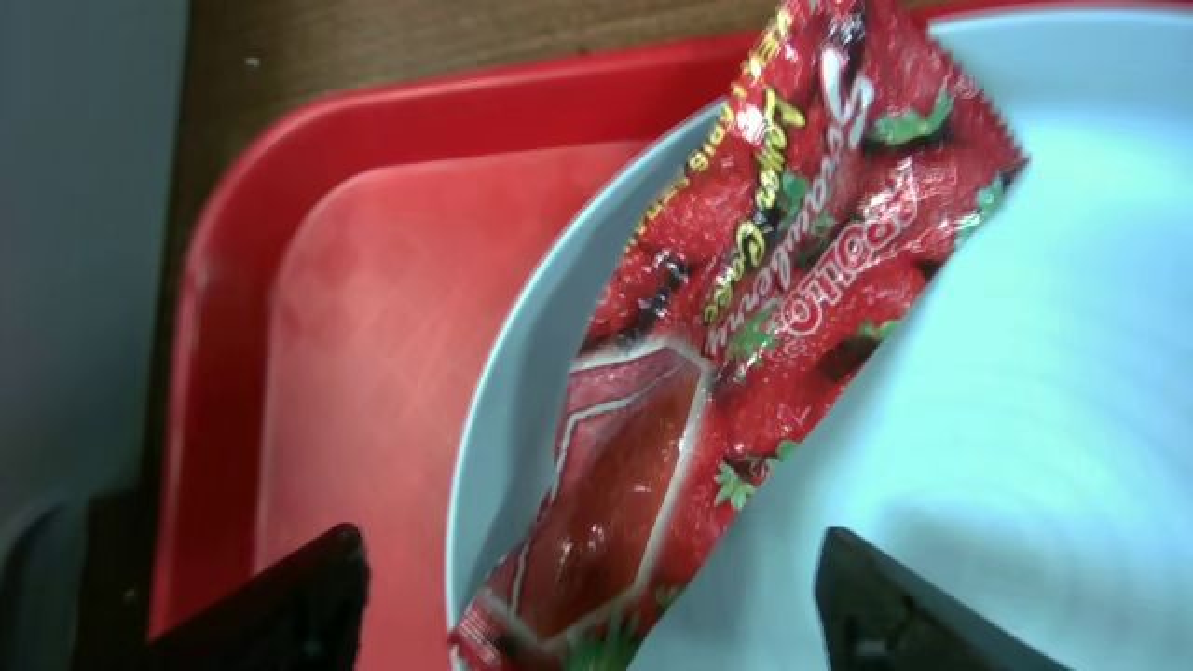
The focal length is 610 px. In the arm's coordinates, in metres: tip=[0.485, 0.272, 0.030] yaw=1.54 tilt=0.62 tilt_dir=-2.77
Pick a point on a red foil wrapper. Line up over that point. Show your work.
Red foil wrapper: at (746, 336)
Going straight down, the gripper lands at: (598, 548)
Gap right in the picture ~ 0.025 m
Gap up in the picture ~ 0.035 m
Picture right, in the arm's axes = (cos(yaw), sin(yaw)) = (cos(1.54), sin(1.54)) = (0.031, 1.000)
Picture up, in the arm's axes = (-sin(yaw), cos(yaw)) = (-1.000, 0.031)
Move = gap right * picture right + gap up * picture up = 0.025 * (0.031, 1.000) + 0.035 * (-1.000, 0.031) = (-0.034, 0.026) m
New position = tip + move = (0.485, 0.272) + (-0.034, 0.026) = (0.451, 0.298) m
Length of the move = sqrt((-0.034)**2 + 0.026**2) = 0.043 m
Already lined up (within 0.02 m)? 0.043 >= 0.02, so no
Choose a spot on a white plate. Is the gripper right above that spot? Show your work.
White plate: at (1044, 375)
Going straight down, the gripper lands at: (598, 548)
Gap right in the picture ~ 0.076 m
Gap up in the picture ~ 0.029 m
Picture right, in the arm's axes = (cos(yaw), sin(yaw)) = (cos(1.54), sin(1.54)) = (0.031, 1.000)
Picture up, in the arm's axes = (-sin(yaw), cos(yaw)) = (-1.000, 0.031)
Move = gap right * picture right + gap up * picture up = 0.076 * (0.031, 1.000) + 0.029 * (-1.000, 0.031) = (-0.027, 0.077) m
New position = tip + move = (0.485, 0.272) + (-0.027, 0.077) = (0.458, 0.349) m
Length of the move = sqrt((-0.027)**2 + 0.077**2) = 0.082 m
Lined up (within 0.02 m)? 0.082 >= 0.02, so no
